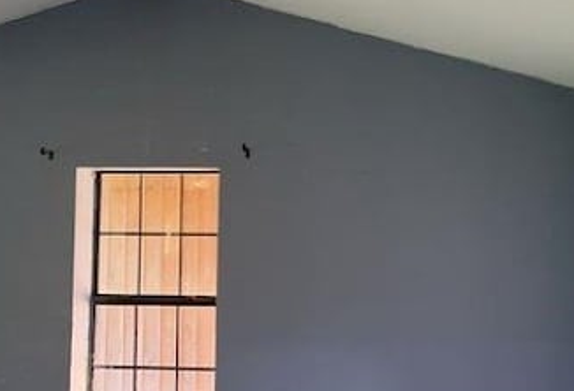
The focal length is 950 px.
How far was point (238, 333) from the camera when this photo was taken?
4.46 m

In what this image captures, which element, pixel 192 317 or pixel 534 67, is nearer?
pixel 534 67

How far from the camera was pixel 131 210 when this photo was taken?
4.96 metres

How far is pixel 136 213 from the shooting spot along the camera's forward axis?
4.95 meters

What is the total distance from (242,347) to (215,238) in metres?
0.65

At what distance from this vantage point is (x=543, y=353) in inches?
168

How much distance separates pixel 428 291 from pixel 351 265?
37 cm

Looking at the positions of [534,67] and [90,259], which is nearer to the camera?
[534,67]

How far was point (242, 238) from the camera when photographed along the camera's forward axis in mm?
4474

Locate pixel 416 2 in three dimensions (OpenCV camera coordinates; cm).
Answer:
(48, -72, 352)

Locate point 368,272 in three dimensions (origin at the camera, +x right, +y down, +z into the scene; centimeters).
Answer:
(37, 35, 438)

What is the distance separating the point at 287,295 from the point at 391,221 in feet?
1.94

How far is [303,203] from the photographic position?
14.5 ft

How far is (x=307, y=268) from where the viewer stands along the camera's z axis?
14.5ft

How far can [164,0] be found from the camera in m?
4.57

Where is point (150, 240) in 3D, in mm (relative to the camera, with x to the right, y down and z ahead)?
(-711, 233, 4931)

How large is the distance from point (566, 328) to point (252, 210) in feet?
4.91

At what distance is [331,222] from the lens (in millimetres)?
4408

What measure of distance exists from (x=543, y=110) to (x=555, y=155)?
0.21 meters

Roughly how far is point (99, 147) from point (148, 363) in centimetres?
116
